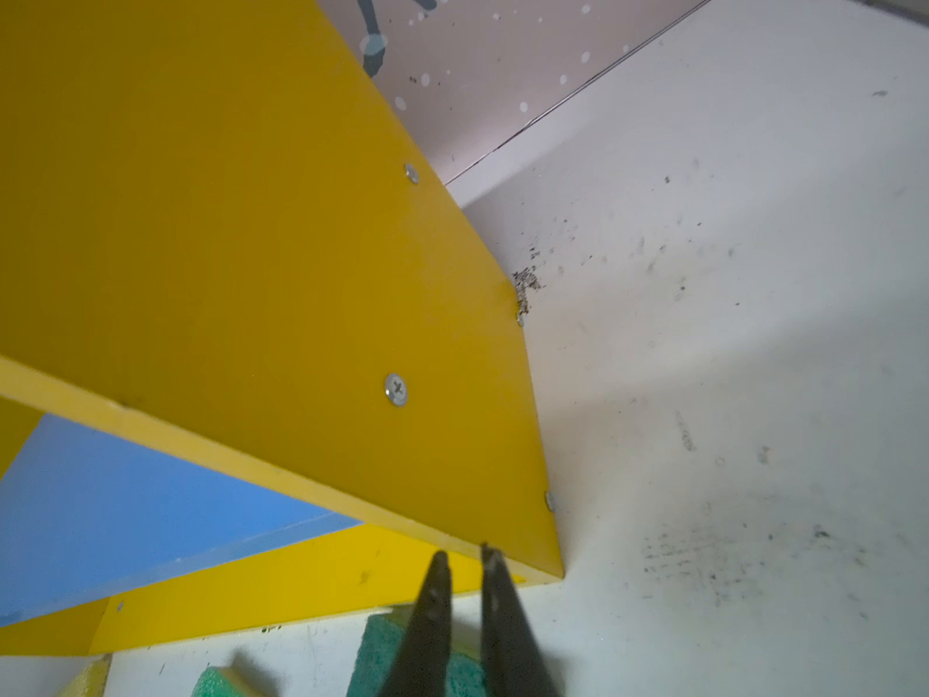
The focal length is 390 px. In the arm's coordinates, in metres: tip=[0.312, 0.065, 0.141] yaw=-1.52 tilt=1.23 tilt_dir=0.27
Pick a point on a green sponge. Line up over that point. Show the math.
Green sponge: at (383, 633)
Where the gripper would land: (610, 628)
Error right in the picture ~ -0.123 m
Error up in the picture ~ 0.004 m
Picture right, in the arm's axes = (cos(yaw), sin(yaw)) = (cos(-1.52), sin(-1.52)) = (0.051, -0.999)
Picture up, in the arm's axes = (-sin(yaw), cos(yaw)) = (0.999, 0.051)
Move = error right * picture right + error up * picture up = -0.123 * (0.051, -0.999) + 0.004 * (0.999, 0.051) = (-0.002, 0.123) m
Target = tip + move = (0.312, 0.065) + (-0.002, 0.123) = (0.310, 0.188) m
Length of the move = sqrt((-0.002)**2 + 0.123**2) = 0.123 m
Already lined up (within 0.02 m)? 0.123 >= 0.02, so no
